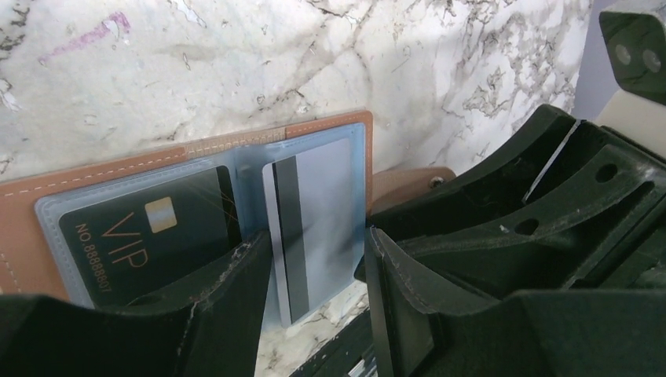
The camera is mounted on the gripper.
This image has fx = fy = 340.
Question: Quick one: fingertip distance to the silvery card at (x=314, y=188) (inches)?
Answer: Close to 0.9 inches.

